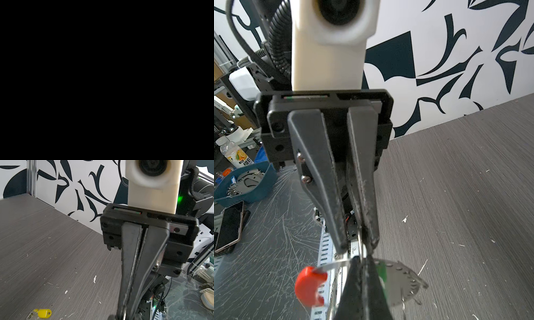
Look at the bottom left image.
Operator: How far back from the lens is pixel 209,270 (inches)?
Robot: 25.8 in.
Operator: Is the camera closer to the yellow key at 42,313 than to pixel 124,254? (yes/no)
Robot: no
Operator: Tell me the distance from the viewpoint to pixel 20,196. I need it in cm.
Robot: Around 77.8 cm.
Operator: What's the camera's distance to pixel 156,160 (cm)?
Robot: 7.9 cm.
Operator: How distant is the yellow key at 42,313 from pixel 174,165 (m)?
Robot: Roughly 0.431 m in a straight line.
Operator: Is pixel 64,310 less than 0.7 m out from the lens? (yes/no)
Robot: yes
